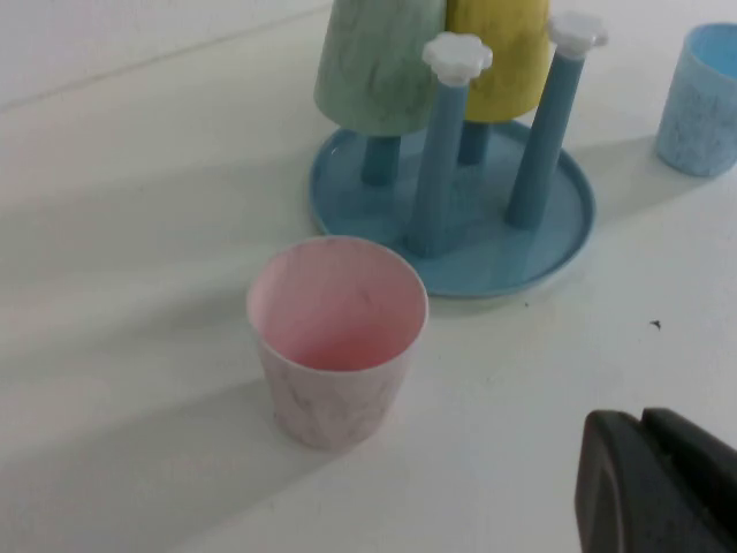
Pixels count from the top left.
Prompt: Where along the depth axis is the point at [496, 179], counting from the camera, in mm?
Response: The estimated depth of the point at [496, 179] from the camera is 475 mm.

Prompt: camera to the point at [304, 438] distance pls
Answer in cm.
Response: The camera is separated from the point at [304, 438] by 33 cm.

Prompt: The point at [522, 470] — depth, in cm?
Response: Looking through the camera, the point at [522, 470] is about 33 cm away.

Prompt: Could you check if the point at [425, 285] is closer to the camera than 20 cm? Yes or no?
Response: No.

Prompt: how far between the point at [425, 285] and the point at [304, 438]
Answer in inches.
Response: The distance of the point at [425, 285] from the point at [304, 438] is about 5 in.

